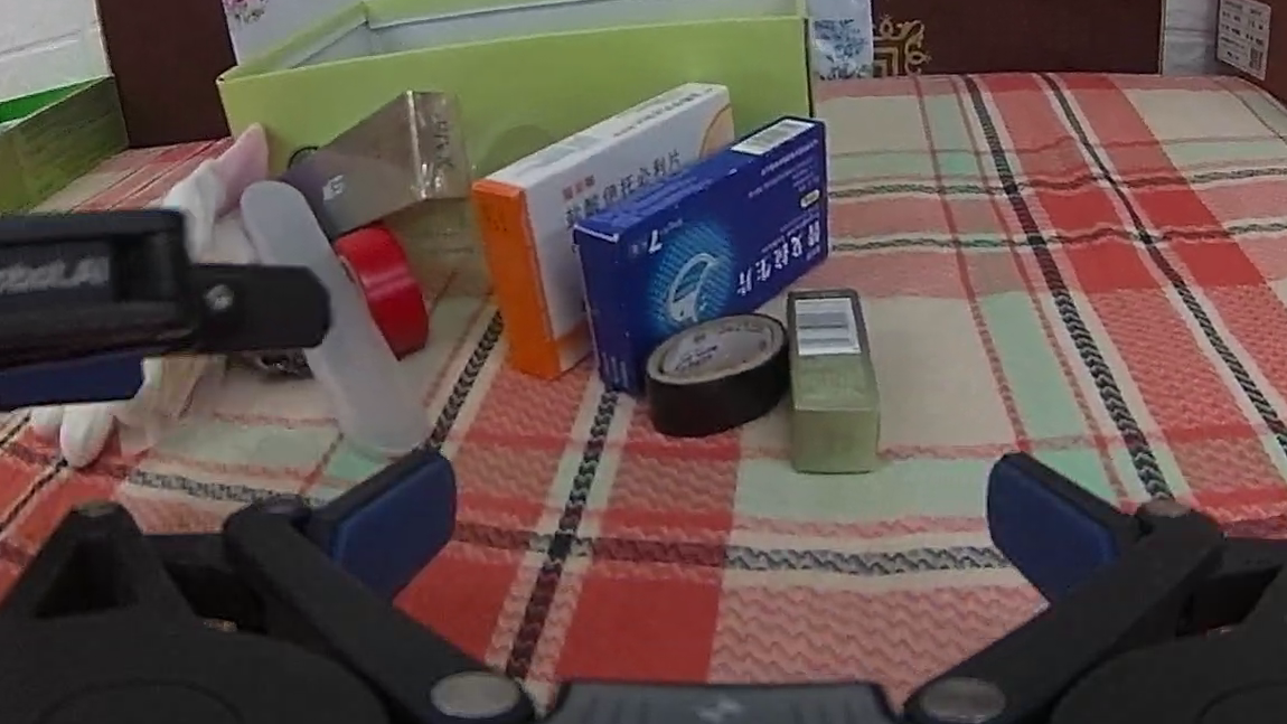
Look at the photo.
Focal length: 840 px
Input: What's the depth to the blue box?
Output: 0.264 metres.
Input: Determine whether the green bar is wider than 0.04 metres. Write 1 for yes and 0 for no.
Output: 0
Input: gripper aperture needed for the black tape roll?
Output: 0.042 metres.
Input: Please tell me the depth of the black tape roll as seen from the camera.
Output: 0.232 metres.
